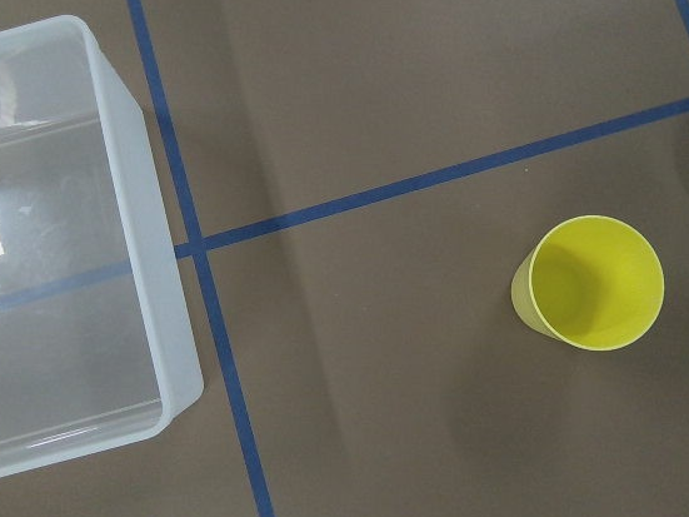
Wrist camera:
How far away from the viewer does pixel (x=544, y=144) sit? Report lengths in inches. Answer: Somewhere near 16.6 inches.
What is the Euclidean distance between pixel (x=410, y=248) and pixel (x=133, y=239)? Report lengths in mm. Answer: Just about 188 millimeters.
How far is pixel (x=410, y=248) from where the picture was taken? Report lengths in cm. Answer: 41.4 centimeters, roughly.
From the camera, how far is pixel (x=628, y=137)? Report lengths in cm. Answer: Around 42.0 centimeters.
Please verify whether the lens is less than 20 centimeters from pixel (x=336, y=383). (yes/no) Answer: no
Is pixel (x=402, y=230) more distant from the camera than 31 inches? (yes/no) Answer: no
